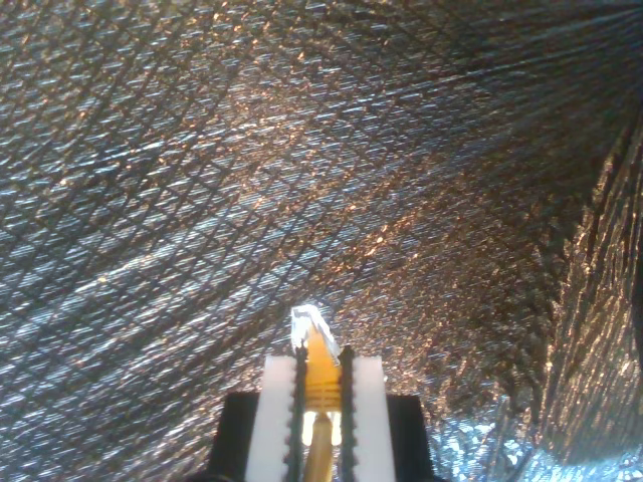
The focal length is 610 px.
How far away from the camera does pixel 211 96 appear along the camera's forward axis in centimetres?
24.7

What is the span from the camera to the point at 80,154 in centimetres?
24.1

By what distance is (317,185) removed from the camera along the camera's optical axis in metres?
0.260

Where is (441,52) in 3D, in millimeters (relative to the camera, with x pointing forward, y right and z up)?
(265, 49, 80)

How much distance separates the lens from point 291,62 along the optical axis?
252mm

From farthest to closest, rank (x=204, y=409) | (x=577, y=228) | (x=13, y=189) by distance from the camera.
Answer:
(x=577, y=228) > (x=204, y=409) > (x=13, y=189)

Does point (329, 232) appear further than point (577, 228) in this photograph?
No

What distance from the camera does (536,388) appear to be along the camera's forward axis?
11.68 inches

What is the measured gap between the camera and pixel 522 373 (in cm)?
29.4

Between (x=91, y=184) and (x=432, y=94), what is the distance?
0.146m

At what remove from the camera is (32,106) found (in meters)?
0.236

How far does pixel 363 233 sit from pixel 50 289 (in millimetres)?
130

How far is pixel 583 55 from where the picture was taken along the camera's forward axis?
0.281 meters

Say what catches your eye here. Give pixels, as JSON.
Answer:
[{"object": "cable", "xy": [318, 387]}]

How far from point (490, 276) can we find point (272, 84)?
130 mm

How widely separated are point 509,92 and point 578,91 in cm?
3.4

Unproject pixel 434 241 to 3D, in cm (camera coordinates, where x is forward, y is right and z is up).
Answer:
(27.5, 4.8, -0.1)

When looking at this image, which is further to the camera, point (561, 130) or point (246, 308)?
point (561, 130)
